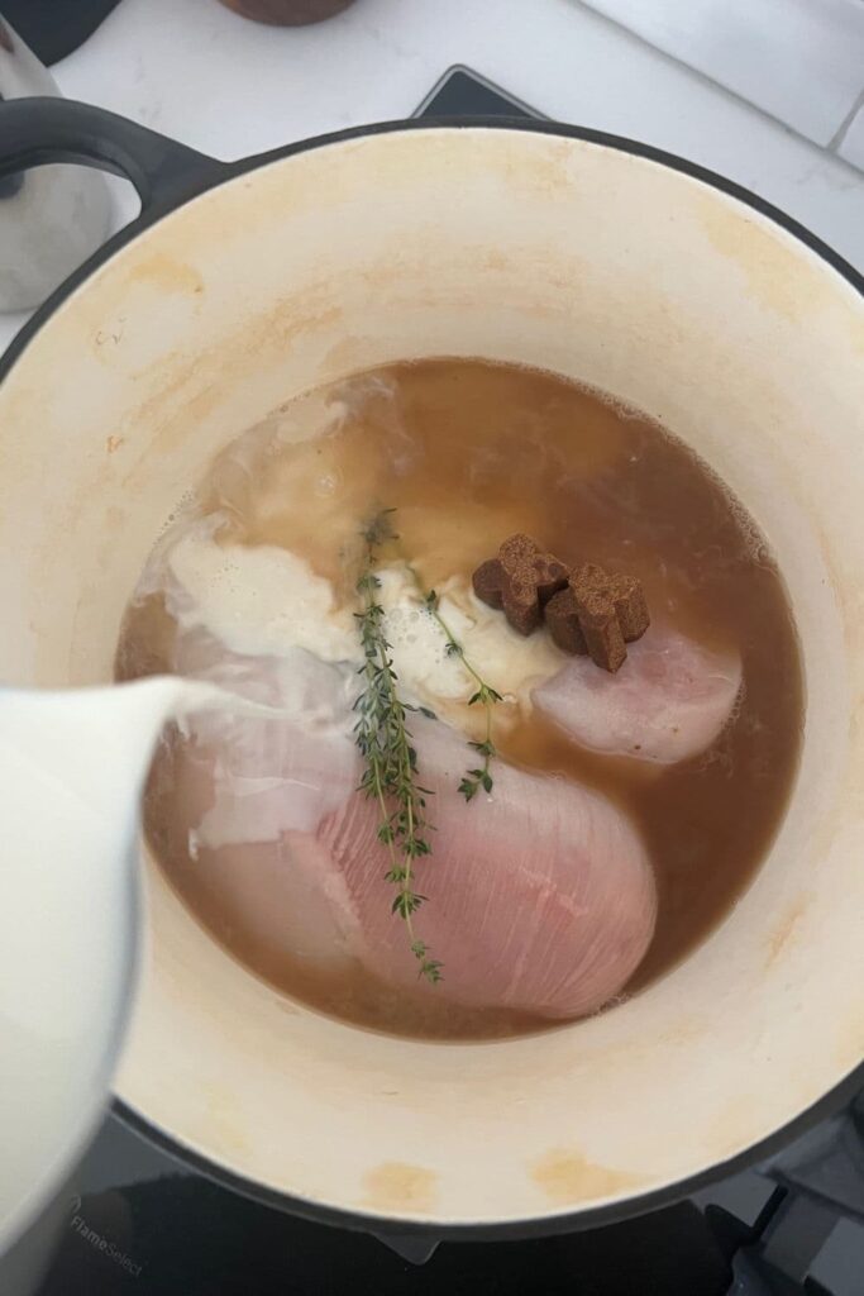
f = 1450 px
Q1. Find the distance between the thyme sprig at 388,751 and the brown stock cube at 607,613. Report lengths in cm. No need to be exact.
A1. About 7 centimeters.

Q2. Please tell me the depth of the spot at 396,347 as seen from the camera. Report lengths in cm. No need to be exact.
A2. About 45 centimeters.

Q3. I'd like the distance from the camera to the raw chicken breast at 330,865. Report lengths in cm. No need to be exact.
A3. About 41 centimeters.

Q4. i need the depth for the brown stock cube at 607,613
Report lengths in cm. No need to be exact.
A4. About 40 centimeters.

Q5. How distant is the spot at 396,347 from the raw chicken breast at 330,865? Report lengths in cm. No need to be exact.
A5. About 16 centimeters.

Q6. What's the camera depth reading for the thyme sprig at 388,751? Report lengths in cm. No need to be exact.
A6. About 41 centimeters.

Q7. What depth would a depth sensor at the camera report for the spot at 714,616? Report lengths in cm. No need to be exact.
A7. About 44 centimeters.

